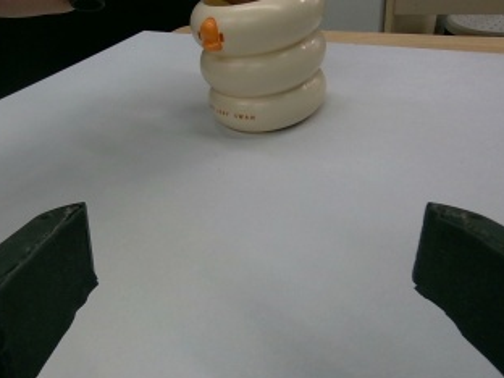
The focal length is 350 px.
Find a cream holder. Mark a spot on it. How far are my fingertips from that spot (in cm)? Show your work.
Where the fingertips would meet: at (247, 220), depth ≈ 11.2 cm
Cream holder: at (260, 39), depth ≈ 24.1 cm
Forward = object depth - fingertip depth = 24.1 - 11.2 = 12.9 cm
Right of the fingertips ≈ 1.9 cm
Down from the fingertips ≈ -11.5 cm
Straight-line distance = √(forward² + right² + down²) = √(12.9² + 1.9² + (-11.5)²) = 17.4 cm
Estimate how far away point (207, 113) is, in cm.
34.2
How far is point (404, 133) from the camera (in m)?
0.257
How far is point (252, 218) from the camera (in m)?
0.221
